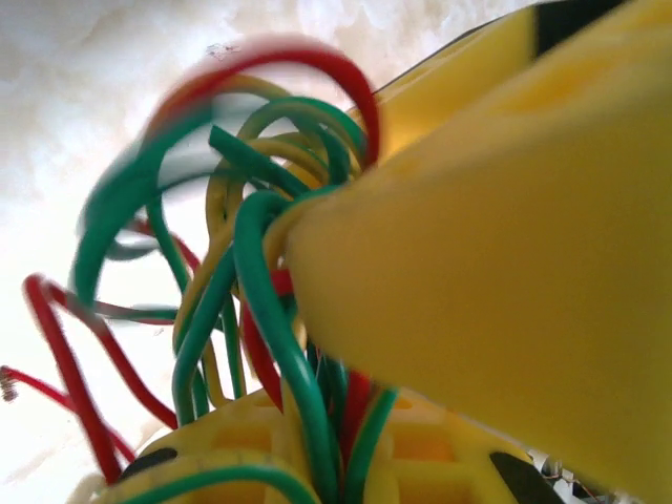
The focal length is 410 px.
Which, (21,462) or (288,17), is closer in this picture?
(21,462)

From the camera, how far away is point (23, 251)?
0.151 meters

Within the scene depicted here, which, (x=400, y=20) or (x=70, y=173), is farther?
(x=400, y=20)

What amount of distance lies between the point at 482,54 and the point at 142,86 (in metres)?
0.140

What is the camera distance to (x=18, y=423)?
0.534ft

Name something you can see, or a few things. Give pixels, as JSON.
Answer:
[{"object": "cables", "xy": [254, 275]}]

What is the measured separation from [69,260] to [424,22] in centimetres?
25.9

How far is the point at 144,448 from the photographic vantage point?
0.064 m

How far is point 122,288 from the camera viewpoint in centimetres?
17.9

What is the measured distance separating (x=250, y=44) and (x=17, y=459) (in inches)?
8.03

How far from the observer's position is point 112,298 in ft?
0.583

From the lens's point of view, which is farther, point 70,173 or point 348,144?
point 70,173

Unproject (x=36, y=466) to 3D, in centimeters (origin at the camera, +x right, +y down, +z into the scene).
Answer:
(-12.2, 8.8, 17.1)

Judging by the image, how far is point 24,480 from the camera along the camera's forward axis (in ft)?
0.555

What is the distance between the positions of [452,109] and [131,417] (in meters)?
0.196

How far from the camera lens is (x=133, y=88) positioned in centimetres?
16.4

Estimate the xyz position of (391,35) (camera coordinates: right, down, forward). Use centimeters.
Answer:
(3.9, -13.9, 25.8)

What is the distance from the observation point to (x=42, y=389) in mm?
166
